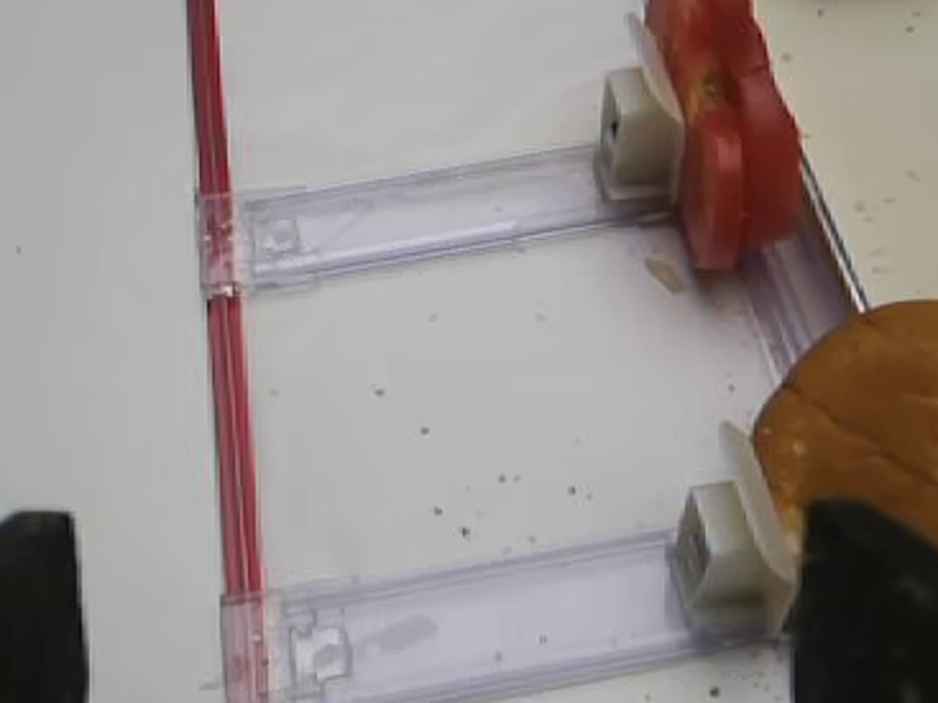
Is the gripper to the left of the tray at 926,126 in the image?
yes
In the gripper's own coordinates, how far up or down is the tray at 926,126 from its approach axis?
down by 1.0 inches
